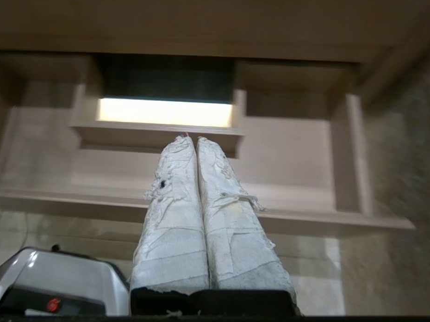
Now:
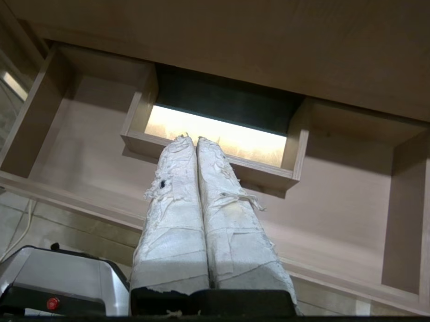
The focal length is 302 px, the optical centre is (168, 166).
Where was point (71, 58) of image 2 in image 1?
[11, 65]
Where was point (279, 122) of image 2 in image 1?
[221, 92]
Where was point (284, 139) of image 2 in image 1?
[229, 107]
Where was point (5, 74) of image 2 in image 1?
out of view
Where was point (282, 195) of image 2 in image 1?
[235, 156]
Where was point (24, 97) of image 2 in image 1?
out of view
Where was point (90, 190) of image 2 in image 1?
[53, 188]
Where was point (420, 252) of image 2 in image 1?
[358, 176]
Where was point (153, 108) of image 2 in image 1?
[102, 99]
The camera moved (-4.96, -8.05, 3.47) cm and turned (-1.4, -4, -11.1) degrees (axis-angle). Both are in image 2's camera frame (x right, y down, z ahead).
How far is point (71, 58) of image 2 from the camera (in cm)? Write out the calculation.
In image 1: (11, 65)
Lens distortion: small
Corrected for the turn = (11, 65) rotated by (1.4, 4, 11.1) degrees = (58, 34)
Parallax in y = 34 - 58 = -24 px
Pixels from centre = 34 - 166 = -132 px
Depth = (focal length · move down - pixels from centre · move ahead) / parallax = (302 · (-8.05) - (-132) · 3.47) / (-24) = (-2431.1 - (-458.04)) / (-24) = -1973.06 / (-24) = 82.2 cm
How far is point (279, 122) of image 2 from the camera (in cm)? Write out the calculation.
In image 1: (221, 92)
Lens distortion: small
Corrected for the turn = (221, 92) rotated by (1.4, 4, 11.1) degrees = (258, 97)
Parallax in y = 97 - 122 = -25 px
Pixels from centre = 97 - 166 = -69 px
Depth = (focal length · move down - pixels from centre · move ahead) / parallax = (302 · (-8.05) - (-69) · 3.47) / (-25) = (-2431.1 - (-239.43)) / (-25) = -2191.67 / (-25) = 87.7 cm
